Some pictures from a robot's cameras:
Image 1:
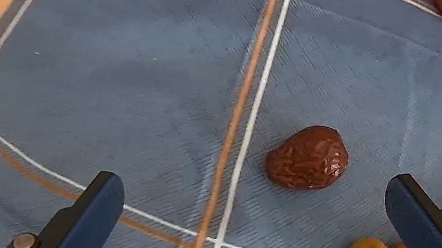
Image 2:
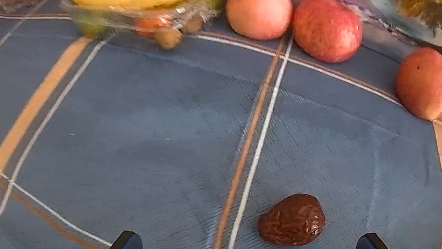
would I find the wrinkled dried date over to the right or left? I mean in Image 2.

right

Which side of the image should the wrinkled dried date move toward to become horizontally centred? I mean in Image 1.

left

